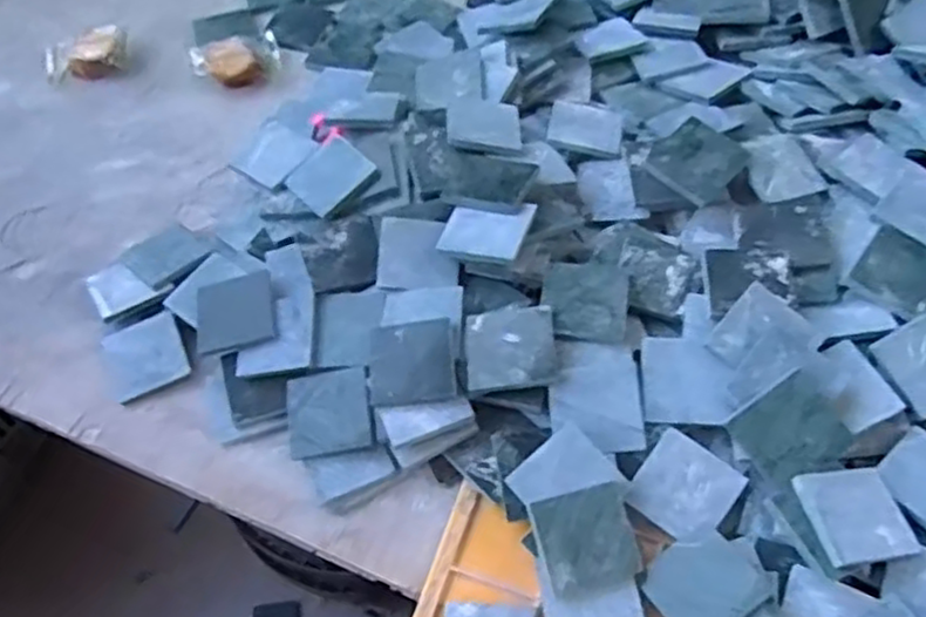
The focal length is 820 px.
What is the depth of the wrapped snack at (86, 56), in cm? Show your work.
Endpoints: (45, 64), (127, 47)
Real size ≈ 7.0 cm
Size in the image = √((127 - 45)² + (64 - 47)²) = 84 px
Depth = focal length × real size / size in the image = 820 × 7.0 / 84 = 68.3 cm
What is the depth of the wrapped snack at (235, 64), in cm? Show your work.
Endpoints: (195, 72), (280, 50)
Real size ≈ 7.1 cm
Size in the image = √((280 - 195)² + (72 - 50)²) = 88 px
Depth = focal length × real size / size in the image = 820 × 7.1 / 88 = 66.2 cm
